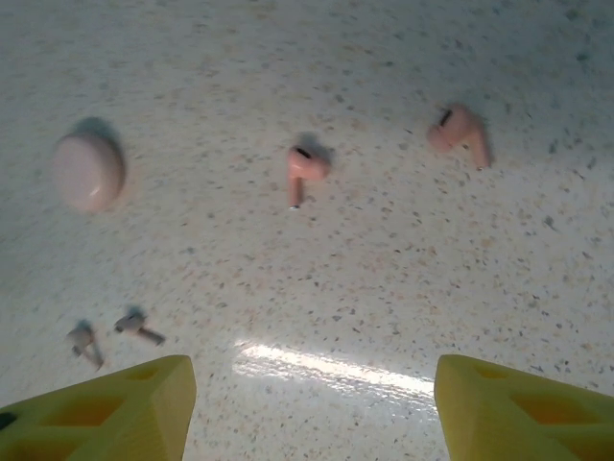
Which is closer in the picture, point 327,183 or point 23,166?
point 327,183

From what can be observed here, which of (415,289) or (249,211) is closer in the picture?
(415,289)

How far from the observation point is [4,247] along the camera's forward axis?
0.942ft

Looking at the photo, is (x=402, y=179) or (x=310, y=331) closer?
(x=402, y=179)

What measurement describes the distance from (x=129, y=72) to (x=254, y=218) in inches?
4.76

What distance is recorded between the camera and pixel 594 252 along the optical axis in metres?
0.159

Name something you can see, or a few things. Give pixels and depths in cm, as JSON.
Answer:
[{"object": "pale pink round closed case", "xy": [85, 170], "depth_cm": 22.4}, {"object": "table", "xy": [385, 288], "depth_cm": 19.1}]

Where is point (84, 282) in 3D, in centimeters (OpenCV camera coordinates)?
(-15.7, 3.4, 26.3)

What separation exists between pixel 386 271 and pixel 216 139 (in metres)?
0.119

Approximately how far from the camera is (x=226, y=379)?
23.2 centimetres

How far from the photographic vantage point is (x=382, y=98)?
18.0 cm

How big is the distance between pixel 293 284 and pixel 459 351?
9.1 centimetres

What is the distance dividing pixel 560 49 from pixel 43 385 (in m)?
0.394

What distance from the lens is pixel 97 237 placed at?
25.3cm

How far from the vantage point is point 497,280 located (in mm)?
173

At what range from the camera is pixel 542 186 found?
0.162 meters

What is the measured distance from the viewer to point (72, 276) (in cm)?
26.6

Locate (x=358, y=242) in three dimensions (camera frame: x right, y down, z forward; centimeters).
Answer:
(2.6, 0.4, 19.3)
